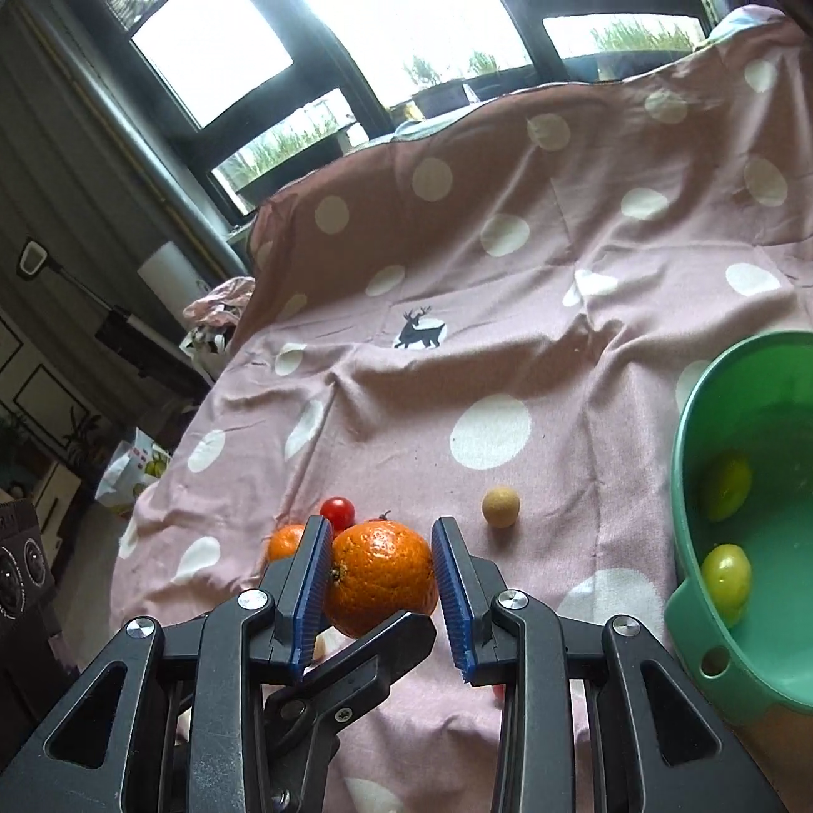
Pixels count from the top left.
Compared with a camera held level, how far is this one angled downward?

41°

